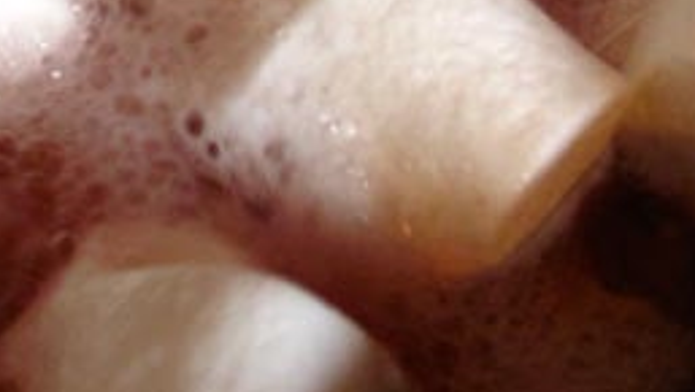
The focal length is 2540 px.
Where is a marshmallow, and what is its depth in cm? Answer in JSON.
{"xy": [420, 101], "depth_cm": 21.6}
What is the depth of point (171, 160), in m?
0.229
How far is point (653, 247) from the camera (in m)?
0.226
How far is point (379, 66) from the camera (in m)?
0.217
